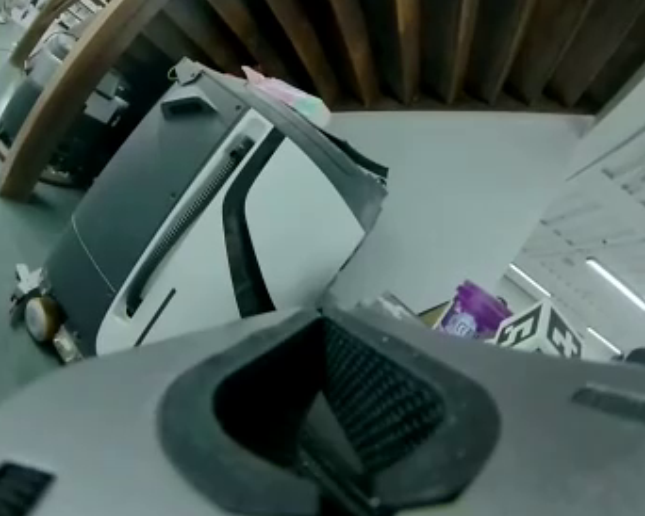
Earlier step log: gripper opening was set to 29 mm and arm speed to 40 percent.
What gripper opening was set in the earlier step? The gripper opening was set to 29 mm.
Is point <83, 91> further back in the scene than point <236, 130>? Yes
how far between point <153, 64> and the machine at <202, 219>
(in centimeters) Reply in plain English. I'd say 147.6 centimetres.
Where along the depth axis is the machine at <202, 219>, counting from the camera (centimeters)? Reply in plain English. It's roughly 58.8 centimetres from the lens.
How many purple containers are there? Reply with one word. One
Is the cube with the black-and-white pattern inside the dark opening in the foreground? No, the cube is outside the opening, off to the right.
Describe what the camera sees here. The view is tilted, with a grey surface holding a dark, funnel-like opening in the foreground and a grey and white machine-like object behind it. A purple container and a black-and-white patterned cube sit on the right, near a pale flat surface. Wooden slats run along the top, and bright strip lights show in the background on the right.
